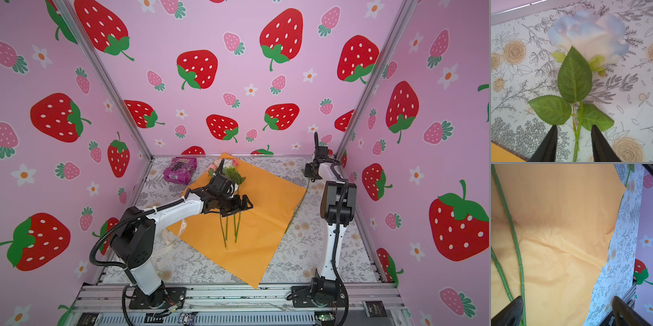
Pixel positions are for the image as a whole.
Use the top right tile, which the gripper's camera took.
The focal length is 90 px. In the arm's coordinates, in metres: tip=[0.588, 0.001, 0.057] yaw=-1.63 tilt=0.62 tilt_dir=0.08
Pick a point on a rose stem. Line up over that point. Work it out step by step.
Rose stem: pixel (577, 138)
Going straight down, the gripper lands at: (575, 120)
Offset right in the image ≈ 0.001 m
Offset up in the image ≈ -0.024 m
Image right, in the arm's axes = (cos(yaw), sin(yaw)) = (cos(-1.63), sin(-1.63)) = (-0.059, -0.998)
Image up, in the arm's axes = (-sin(yaw), cos(yaw)) = (0.998, -0.059)
Move = offset right × image right + offset up × image up = 0.001 × (-0.059, -0.998) + (-0.024) × (0.998, -0.059) = (-0.024, 0.000) m
Target = tip + move = (0.588, 0.001) + (-0.024, 0.000) = (0.564, 0.001) m
Distance to move = √((-0.024)² + 0.000²) = 0.024 m
Already lined up (within 0.02 m)? 0.024 ≥ 0.02, so no
